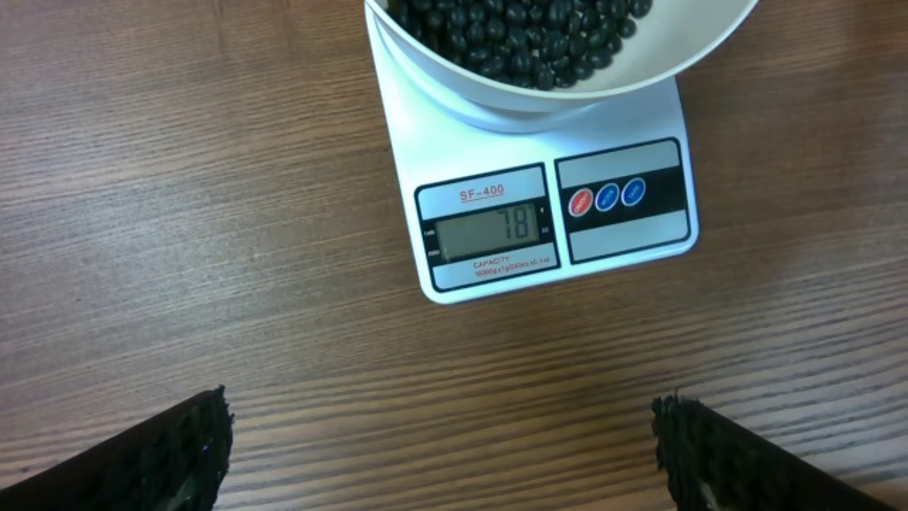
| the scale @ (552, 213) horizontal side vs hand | right |
